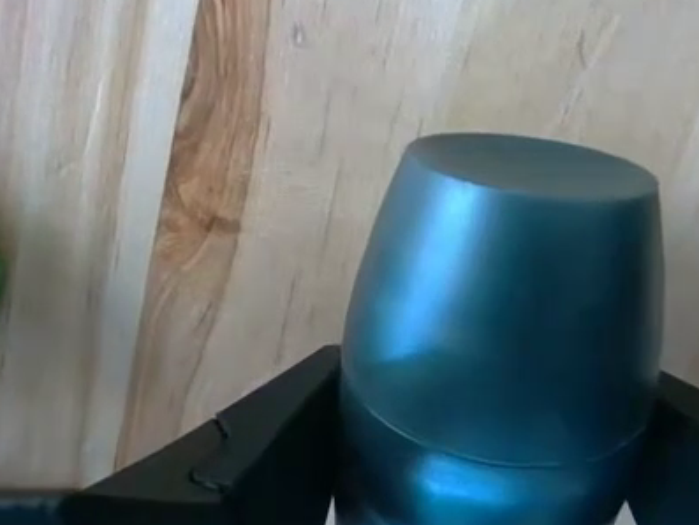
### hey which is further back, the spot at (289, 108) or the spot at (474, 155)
spot at (289, 108)

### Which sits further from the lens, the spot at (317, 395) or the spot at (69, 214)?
spot at (69, 214)

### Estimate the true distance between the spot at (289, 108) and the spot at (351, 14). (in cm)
1.8

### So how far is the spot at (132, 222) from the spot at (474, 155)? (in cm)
6.4

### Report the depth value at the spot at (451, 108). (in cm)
9.4

